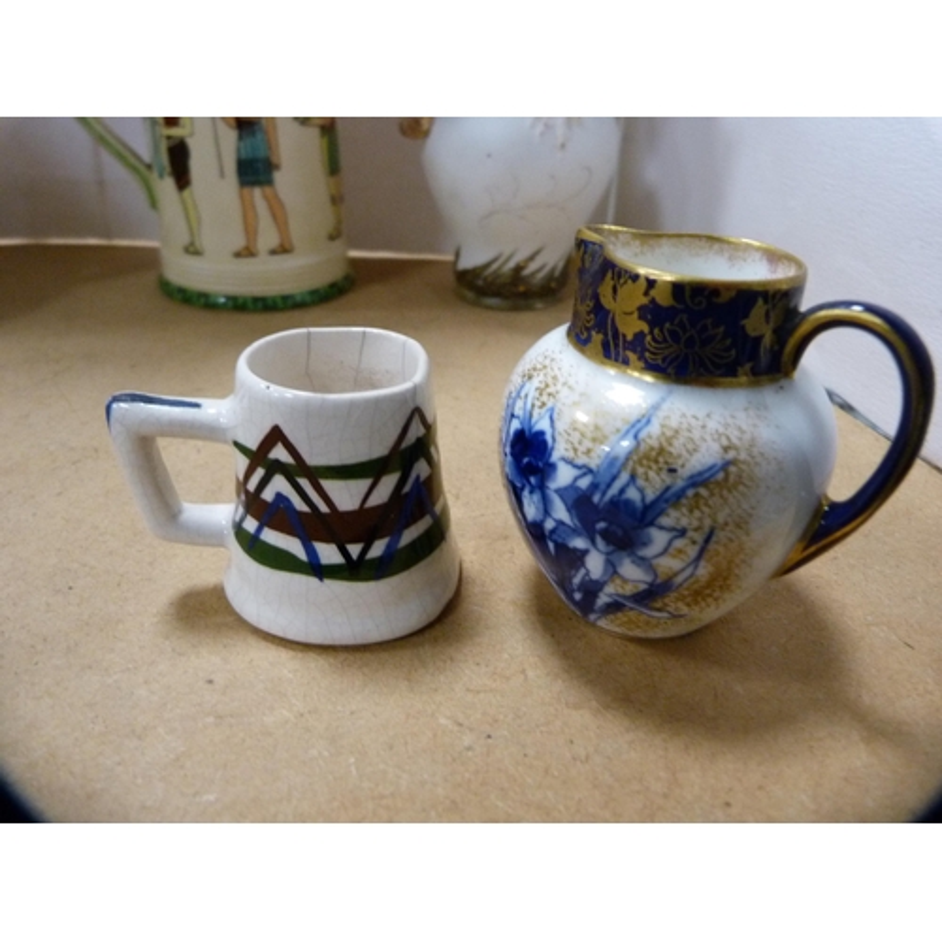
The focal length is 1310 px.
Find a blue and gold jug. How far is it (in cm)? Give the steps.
Position in the image: (686, 430)
Endpoints: (569, 603), (803, 264)
Size in pixels = √((803 − 569)² + (603 − 264)²) = 412 px
True size ≈ 8.6 cm
Distance = focal length × true size ÷ size in pixels = 1310 × 8.6 ÷ 412 = 27.3 cm
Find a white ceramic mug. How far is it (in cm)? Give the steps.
Position in the image: (311, 483)
Endpoints: (123, 392), (443, 607)
Size in pixels = √((443 − 123)² + (607 − 392)²) = 386 px
True size ≈ 8.8 cm
Distance = focal length × true size ÷ size in pixels = 1310 × 8.8 ÷ 386 = 29.9 cm
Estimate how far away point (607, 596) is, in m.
0.291
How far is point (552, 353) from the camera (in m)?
0.292
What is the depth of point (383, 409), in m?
0.285
